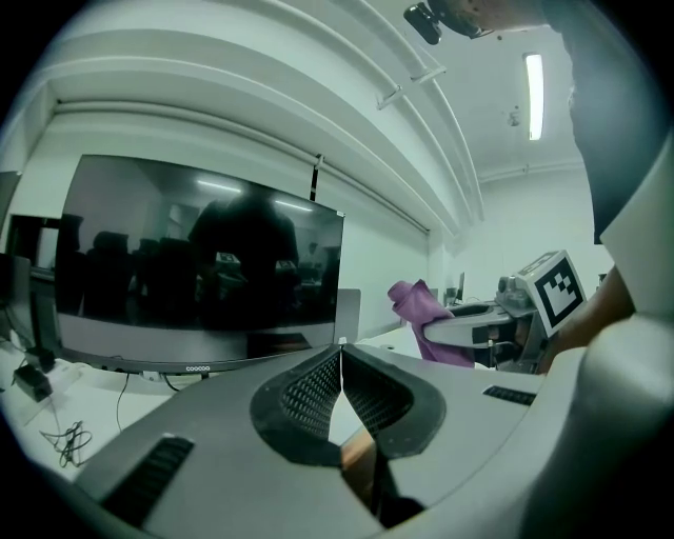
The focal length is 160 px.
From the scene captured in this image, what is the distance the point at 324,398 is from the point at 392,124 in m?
1.49

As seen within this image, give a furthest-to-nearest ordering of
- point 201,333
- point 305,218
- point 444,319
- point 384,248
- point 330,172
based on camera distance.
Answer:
1. point 384,248
2. point 330,172
3. point 305,218
4. point 201,333
5. point 444,319

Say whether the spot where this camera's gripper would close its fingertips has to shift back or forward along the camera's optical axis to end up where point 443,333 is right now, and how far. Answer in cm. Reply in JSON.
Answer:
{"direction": "forward", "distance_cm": 3.7}

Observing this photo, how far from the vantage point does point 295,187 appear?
0.77 m

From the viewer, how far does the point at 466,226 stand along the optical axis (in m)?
2.25

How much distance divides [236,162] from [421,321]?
0.87 metres

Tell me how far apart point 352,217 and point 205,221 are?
3.031ft

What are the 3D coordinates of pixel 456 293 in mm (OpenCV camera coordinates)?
(1607, 334, 1875)

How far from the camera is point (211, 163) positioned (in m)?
0.49

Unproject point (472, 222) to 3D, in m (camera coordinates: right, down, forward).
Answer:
(2.093, -0.727, 2.016)

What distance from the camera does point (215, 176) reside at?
21.2cm

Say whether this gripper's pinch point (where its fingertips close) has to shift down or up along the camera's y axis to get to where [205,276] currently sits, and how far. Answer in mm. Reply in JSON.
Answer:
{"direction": "up", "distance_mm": 41}

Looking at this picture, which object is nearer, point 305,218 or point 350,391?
point 350,391

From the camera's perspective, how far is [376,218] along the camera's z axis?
1.21 metres

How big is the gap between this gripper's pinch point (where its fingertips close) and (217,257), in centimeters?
25.0

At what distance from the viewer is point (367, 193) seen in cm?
113.5

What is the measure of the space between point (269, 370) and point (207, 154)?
2.815 ft

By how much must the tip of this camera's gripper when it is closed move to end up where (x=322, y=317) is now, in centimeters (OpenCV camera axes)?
(-4.6, 6.2, 25.7)

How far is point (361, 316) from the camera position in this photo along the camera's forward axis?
1076mm

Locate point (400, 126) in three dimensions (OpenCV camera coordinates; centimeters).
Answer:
(50.7, -116.9, 99.8)

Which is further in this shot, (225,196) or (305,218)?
(305,218)

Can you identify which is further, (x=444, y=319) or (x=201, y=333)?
(x=201, y=333)

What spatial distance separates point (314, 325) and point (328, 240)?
0.20m

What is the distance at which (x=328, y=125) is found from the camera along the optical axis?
2.162ft

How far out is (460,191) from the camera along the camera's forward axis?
130.7 cm

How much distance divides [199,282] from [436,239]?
2.28 meters

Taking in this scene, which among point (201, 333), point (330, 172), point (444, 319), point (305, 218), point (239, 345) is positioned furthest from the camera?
point (330, 172)
